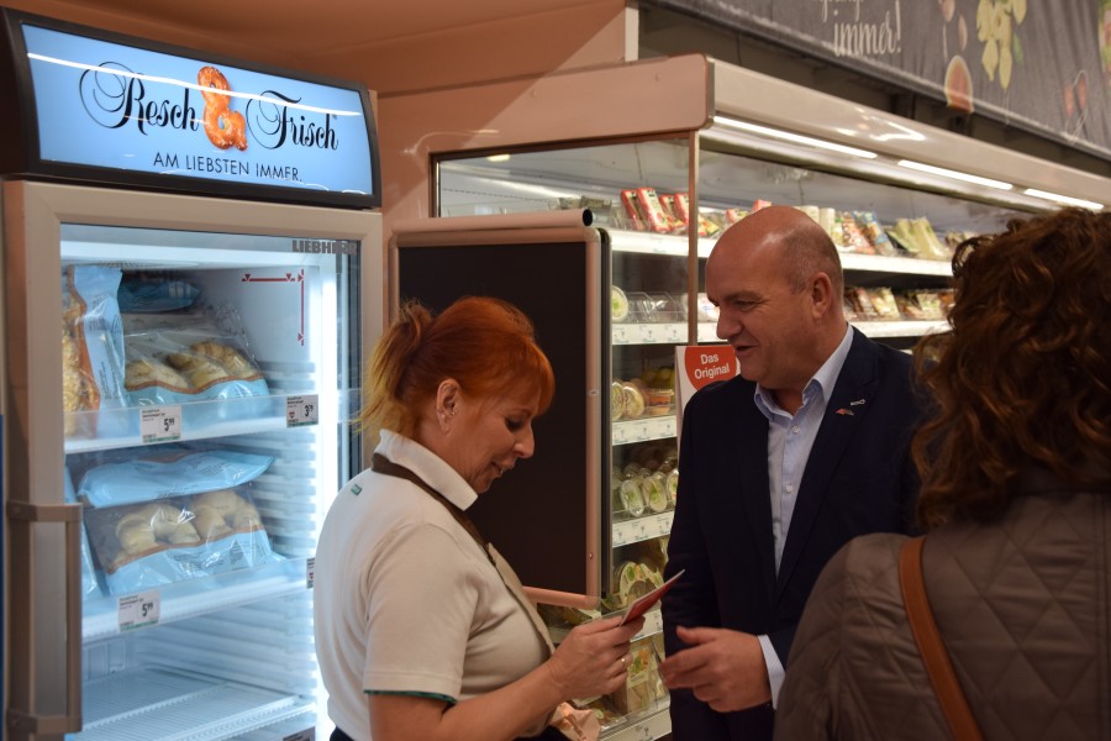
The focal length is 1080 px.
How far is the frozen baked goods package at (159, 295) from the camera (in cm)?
279.3
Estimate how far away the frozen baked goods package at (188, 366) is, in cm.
277.0
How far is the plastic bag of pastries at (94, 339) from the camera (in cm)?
243.6
